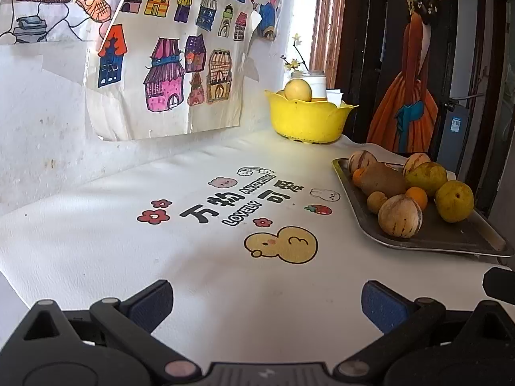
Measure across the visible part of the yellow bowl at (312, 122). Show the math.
Physical size ≈ 16.4 cm
Edges: (270, 113), (343, 126)
Size in pixels = √((343 - 270)² + (126 - 113)²) = 74 px
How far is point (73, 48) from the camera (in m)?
0.24
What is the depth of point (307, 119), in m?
0.59
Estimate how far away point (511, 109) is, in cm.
163.8
